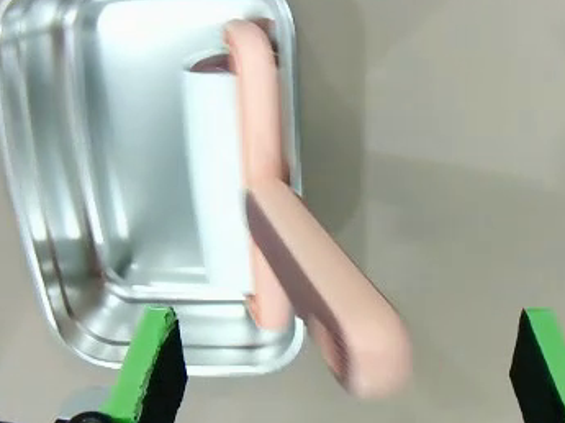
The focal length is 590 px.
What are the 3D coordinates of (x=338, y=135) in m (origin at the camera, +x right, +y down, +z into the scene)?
(0.026, -0.036, 0.279)

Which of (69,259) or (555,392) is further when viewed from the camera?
(69,259)

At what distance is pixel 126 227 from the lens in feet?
1.028

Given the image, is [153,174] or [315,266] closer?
[315,266]

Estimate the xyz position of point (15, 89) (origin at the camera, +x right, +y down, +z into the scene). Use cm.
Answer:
(-11.8, -5.1, 24.0)

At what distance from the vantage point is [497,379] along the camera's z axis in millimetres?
328

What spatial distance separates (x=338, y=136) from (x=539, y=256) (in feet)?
0.409

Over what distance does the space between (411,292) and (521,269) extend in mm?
60

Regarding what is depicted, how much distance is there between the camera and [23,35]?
0.784 feet

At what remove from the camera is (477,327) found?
315 millimetres

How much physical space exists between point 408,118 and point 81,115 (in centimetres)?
16.2

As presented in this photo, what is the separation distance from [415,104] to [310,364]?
0.160 m

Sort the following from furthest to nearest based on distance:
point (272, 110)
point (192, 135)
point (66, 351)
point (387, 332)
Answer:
point (66, 351), point (192, 135), point (272, 110), point (387, 332)

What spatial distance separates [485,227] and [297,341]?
111 mm

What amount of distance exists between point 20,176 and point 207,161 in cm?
8.5

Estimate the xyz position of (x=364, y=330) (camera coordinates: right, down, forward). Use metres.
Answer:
(0.019, 0.028, 0.136)

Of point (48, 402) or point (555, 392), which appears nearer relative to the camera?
point (555, 392)

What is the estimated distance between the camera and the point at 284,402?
350 mm

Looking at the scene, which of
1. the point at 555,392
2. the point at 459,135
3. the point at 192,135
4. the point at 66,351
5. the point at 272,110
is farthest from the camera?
the point at 66,351

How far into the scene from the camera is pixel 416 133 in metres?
0.274

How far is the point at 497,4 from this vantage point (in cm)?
24.4

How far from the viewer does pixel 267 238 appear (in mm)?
197

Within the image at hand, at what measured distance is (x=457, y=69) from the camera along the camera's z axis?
25.9 centimetres
